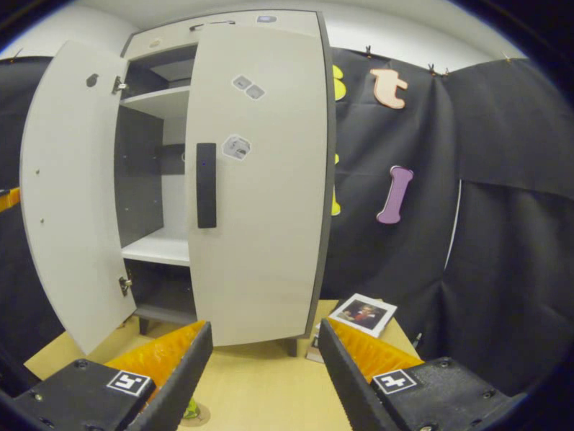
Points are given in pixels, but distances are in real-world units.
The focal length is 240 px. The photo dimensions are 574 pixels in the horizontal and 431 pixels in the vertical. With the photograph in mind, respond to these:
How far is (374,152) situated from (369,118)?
0.177 m

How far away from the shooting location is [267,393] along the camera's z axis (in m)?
0.417

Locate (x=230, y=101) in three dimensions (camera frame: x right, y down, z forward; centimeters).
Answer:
(-9.3, -23.2, 35.3)

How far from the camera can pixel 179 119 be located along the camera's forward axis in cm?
63.7

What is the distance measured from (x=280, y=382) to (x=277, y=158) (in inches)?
24.30

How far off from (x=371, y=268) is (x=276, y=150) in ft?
2.796

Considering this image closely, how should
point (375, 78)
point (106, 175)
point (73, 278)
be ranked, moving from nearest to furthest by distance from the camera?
point (73, 278)
point (106, 175)
point (375, 78)

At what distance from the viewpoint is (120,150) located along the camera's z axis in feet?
1.470

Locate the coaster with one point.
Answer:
(200,416)

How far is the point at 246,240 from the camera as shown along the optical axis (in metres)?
0.412

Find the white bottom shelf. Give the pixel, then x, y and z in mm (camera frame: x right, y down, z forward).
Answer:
(158, 246), at (-330, 87, 521)

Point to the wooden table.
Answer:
[259, 416]

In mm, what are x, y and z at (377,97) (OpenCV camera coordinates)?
(425, -613, 866)

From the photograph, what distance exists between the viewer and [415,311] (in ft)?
3.313

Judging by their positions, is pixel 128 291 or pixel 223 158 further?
pixel 128 291

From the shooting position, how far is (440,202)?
0.894 m

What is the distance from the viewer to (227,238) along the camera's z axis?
1.317ft

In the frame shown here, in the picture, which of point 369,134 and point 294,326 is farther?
point 369,134

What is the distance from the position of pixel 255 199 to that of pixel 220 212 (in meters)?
0.066

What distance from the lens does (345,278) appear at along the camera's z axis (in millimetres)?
1031
